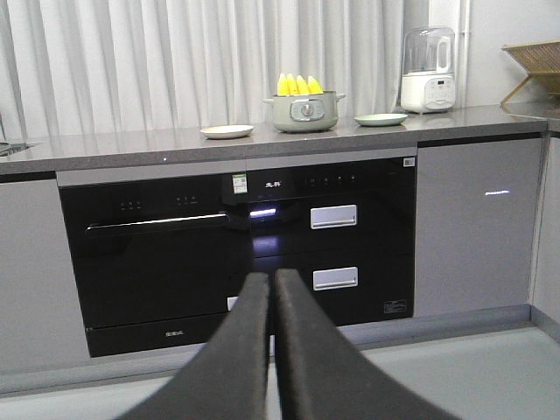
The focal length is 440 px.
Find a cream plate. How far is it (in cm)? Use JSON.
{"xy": [227, 131], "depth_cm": 162.7}
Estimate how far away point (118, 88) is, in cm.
190.3
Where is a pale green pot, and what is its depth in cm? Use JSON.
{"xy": [304, 113], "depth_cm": 149.9}
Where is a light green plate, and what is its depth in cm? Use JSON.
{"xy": [380, 118], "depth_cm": 159.5}
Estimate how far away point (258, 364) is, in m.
0.076
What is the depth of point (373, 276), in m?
1.602
